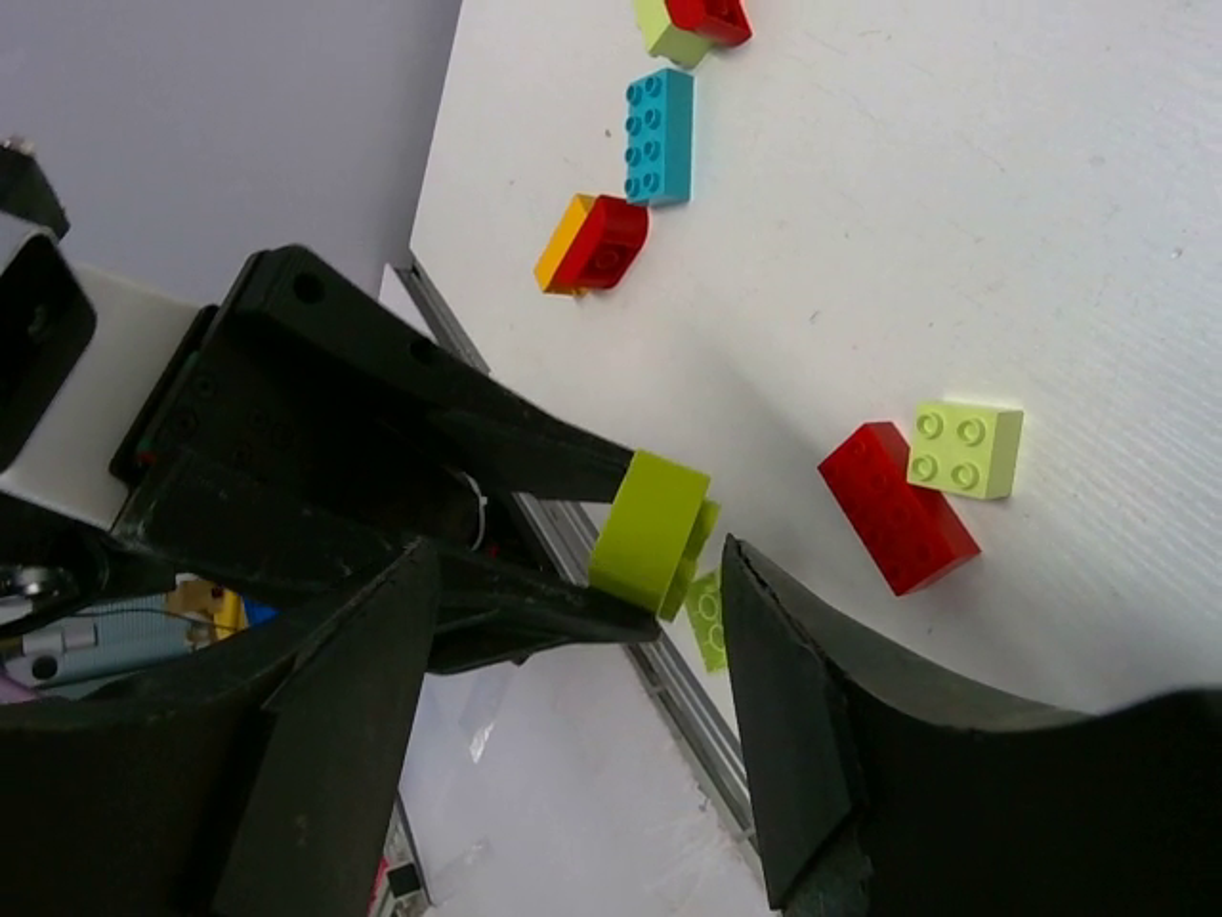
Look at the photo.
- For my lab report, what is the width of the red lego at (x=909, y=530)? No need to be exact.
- 3 centimeters
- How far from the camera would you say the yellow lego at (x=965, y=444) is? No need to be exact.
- 27 centimeters
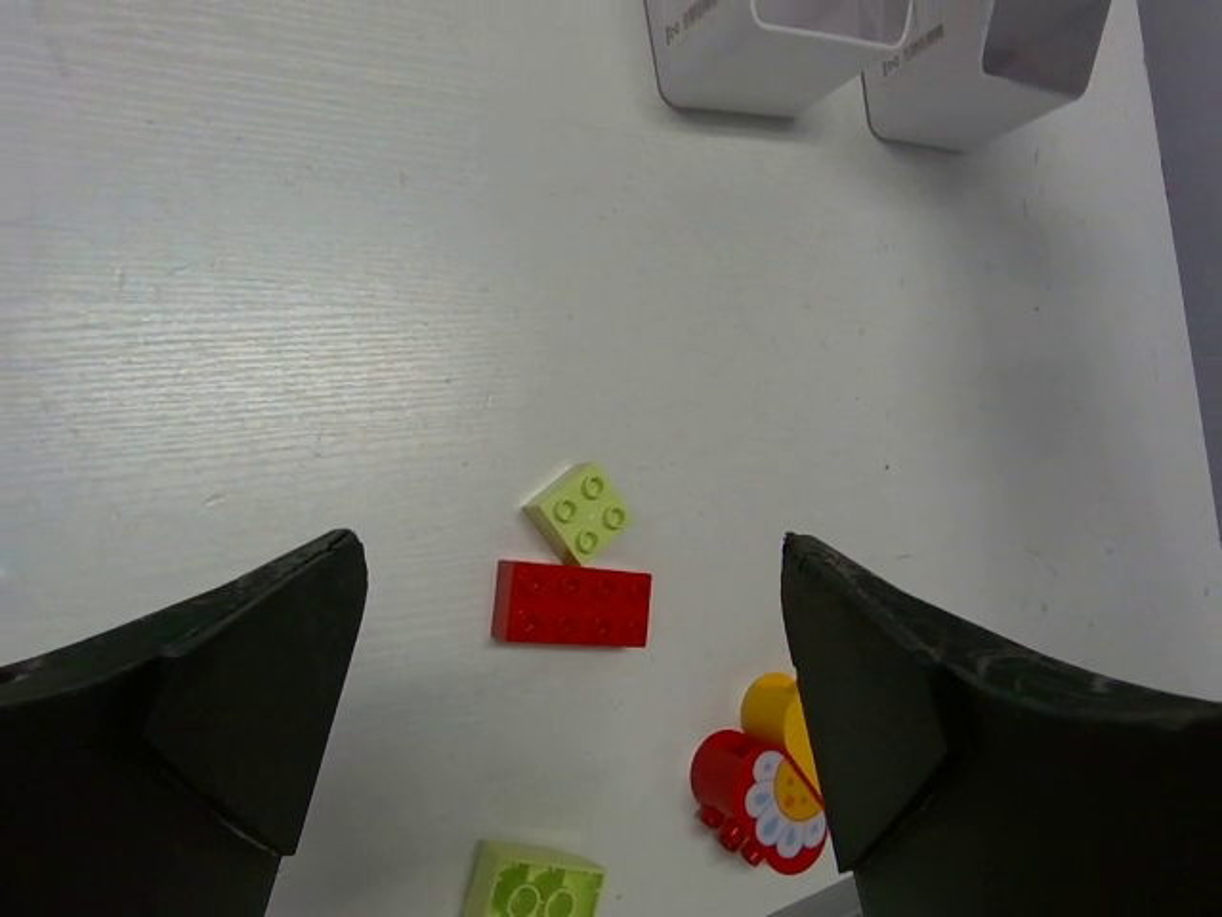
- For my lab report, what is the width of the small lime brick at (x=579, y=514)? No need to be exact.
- 3 centimeters
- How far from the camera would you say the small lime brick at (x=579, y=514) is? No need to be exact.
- 31 centimeters
